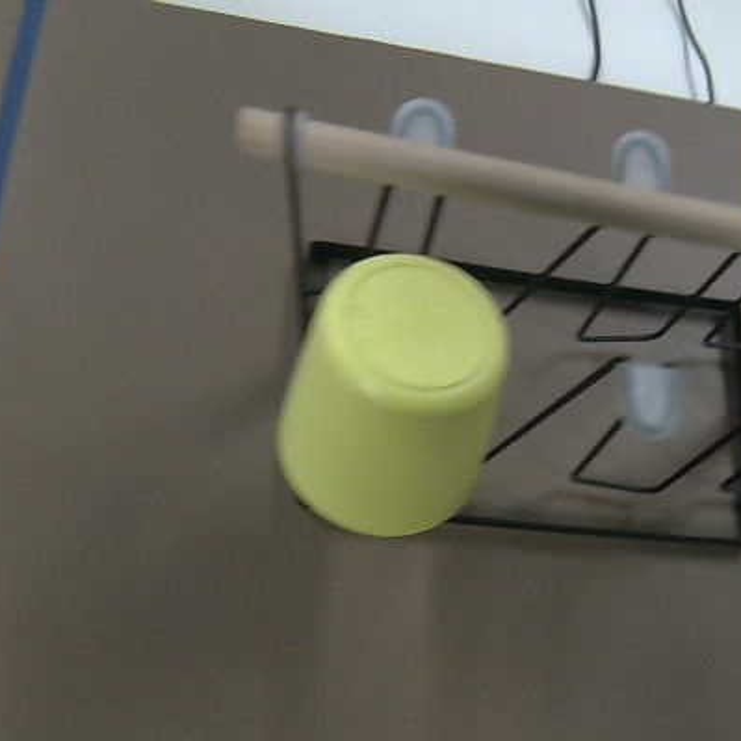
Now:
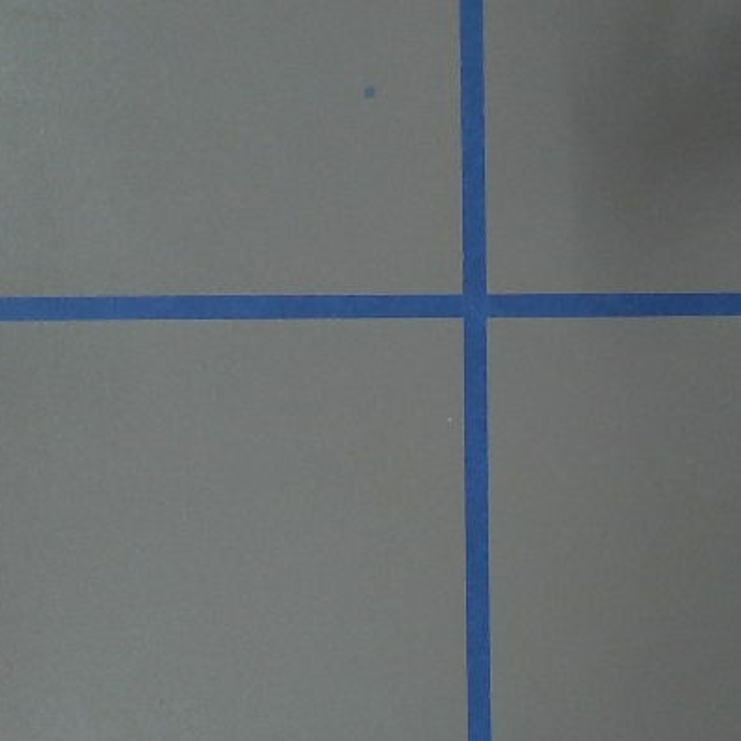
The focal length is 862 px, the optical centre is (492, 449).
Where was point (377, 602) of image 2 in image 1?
out of view
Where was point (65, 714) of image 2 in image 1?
out of view
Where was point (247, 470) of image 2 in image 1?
out of view
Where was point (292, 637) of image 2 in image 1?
out of view
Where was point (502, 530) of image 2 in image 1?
out of view
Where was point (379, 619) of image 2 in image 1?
out of view
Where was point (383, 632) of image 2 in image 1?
out of view
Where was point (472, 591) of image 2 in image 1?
out of view
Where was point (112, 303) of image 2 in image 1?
out of view
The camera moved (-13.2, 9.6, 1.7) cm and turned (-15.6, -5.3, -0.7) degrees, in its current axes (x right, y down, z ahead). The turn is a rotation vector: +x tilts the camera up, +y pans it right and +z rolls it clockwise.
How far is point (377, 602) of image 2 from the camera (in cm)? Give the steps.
In image 1: out of view, so can't triangulate
Depth by eye ≈ 37.4 cm
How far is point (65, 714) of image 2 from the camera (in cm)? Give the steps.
In image 1: out of view, so can't triangulate
Depth by eye ≈ 37.2 cm
